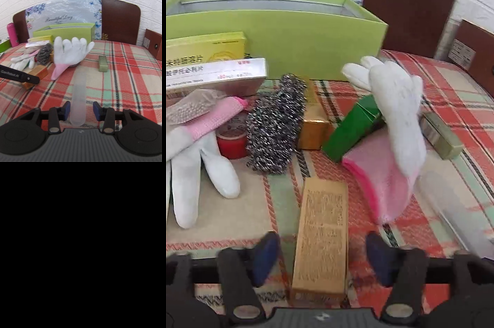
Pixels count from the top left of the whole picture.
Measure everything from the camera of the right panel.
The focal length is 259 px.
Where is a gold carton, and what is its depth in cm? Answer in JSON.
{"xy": [321, 237], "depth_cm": 14.2}
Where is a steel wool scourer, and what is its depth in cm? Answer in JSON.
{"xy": [275, 126], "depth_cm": 18.6}
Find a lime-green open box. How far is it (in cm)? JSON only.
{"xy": [270, 32], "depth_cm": 24.8}
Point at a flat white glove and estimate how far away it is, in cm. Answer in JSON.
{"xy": [166, 175], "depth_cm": 15.8}
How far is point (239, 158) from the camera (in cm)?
21.2
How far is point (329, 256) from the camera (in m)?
0.135
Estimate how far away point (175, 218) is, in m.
0.150
